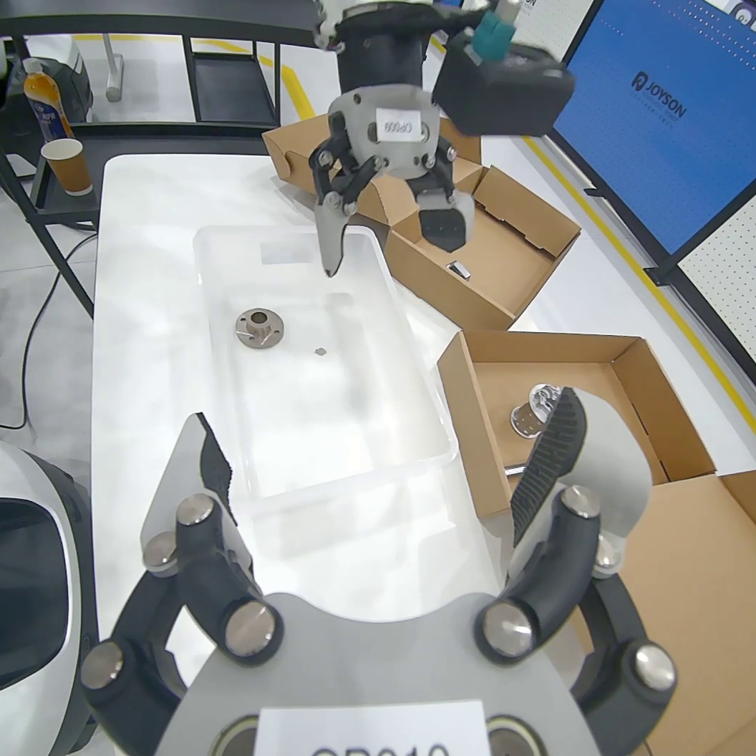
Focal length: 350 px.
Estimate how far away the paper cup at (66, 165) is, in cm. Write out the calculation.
Physical size ≈ 11.5 cm
Endpoints: (59, 140), (75, 196)
Apparent size = √((75 - 59)² + (196 - 140)²) = 58 px
Depth = focal length × physical size / apparent size = 350 × 11.5 / 58 = 69.4 cm
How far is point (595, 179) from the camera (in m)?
1.741
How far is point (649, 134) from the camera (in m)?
1.457
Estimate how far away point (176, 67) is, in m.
1.692
